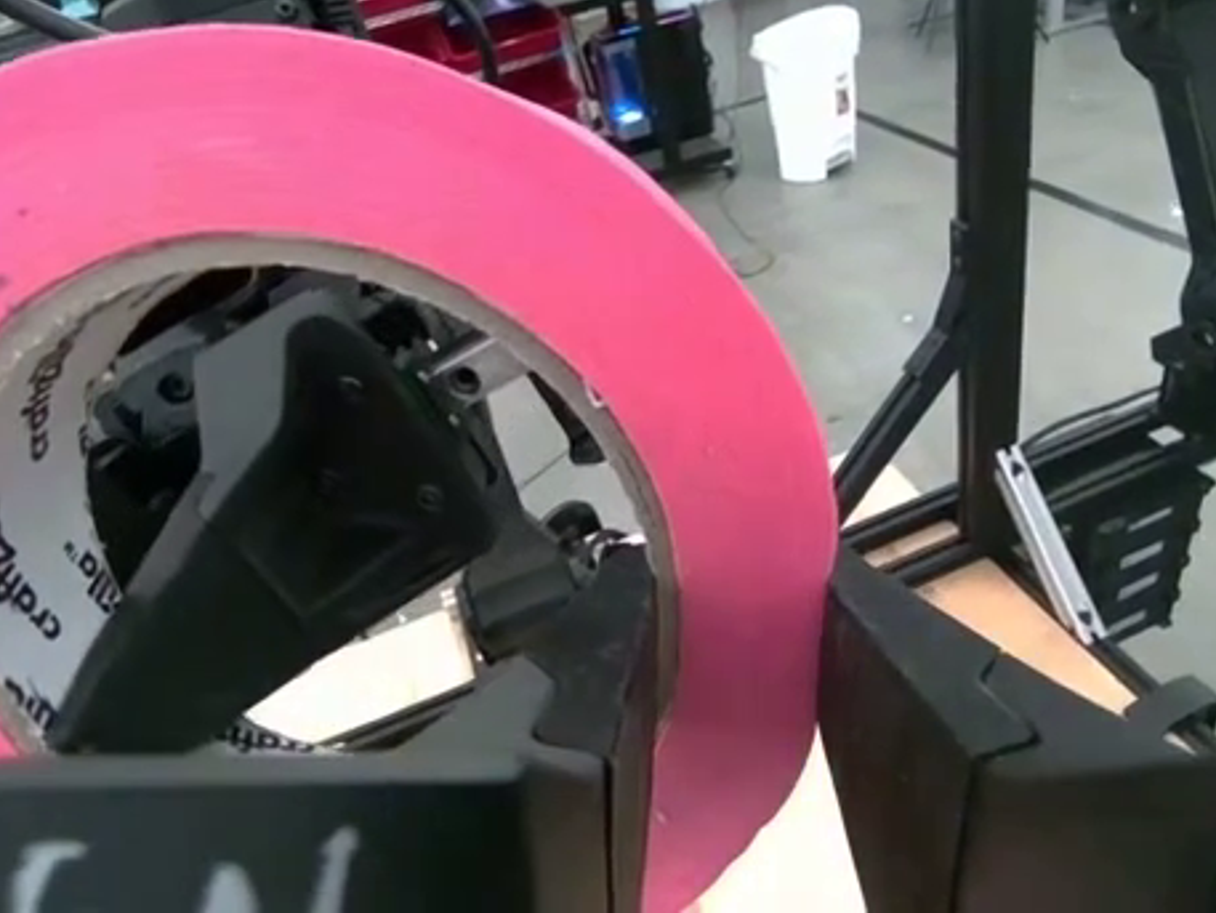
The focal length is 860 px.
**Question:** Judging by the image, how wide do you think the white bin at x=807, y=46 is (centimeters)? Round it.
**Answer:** 38 cm

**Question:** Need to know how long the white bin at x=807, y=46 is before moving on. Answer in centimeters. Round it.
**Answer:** 69 cm

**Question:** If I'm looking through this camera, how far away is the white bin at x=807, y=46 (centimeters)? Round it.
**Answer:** 355 cm

